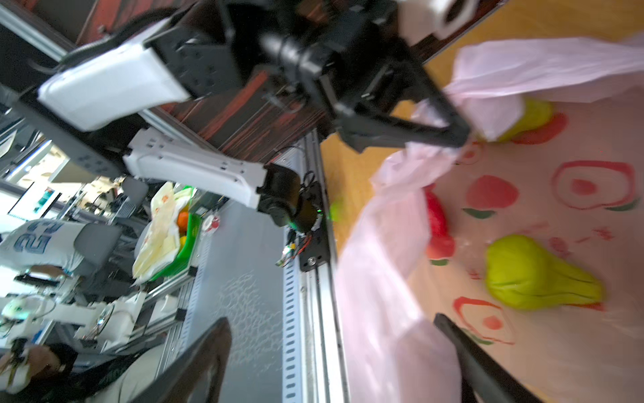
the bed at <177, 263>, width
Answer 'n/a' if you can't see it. n/a
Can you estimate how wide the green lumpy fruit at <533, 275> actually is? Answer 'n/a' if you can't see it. about 5.9 centimetres
